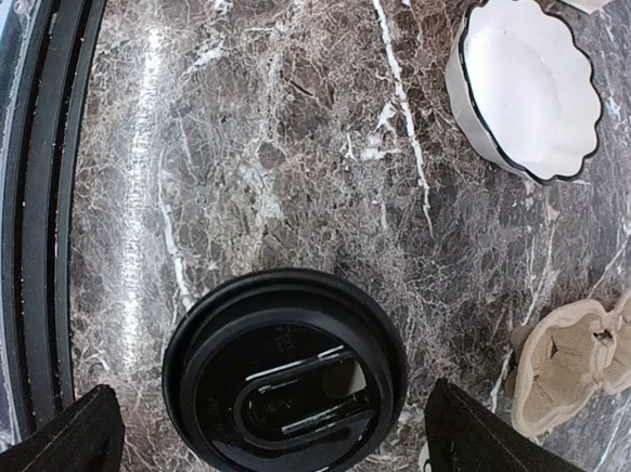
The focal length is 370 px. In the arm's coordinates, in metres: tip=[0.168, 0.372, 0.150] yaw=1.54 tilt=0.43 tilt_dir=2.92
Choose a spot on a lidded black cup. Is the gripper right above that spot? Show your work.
Lidded black cup: at (286, 387)
Going straight down, the gripper lands at: (271, 388)
Gap right in the image: about 0.005 m
Gap up in the image: about 0.000 m
Image right, in the arm's axes = (cos(yaw), sin(yaw)) = (cos(1.54), sin(1.54)) = (0.031, 1.000)
Image up, in the arm's axes = (-sin(yaw), cos(yaw)) = (-1.000, 0.031)
Move = gap right * image right + gap up * image up = 0.005 * (0.031, 1.000) + 0.000 * (-1.000, 0.031) = (0.000, 0.005) m
New position = tip + move = (0.168, 0.372) + (0.000, 0.005) = (0.168, 0.377) m
Distance to move = sqrt(0.000^2 + 0.005^2) = 0.005 m
Lined up (within 0.02 m)? 0.005 < 0.02, so yes
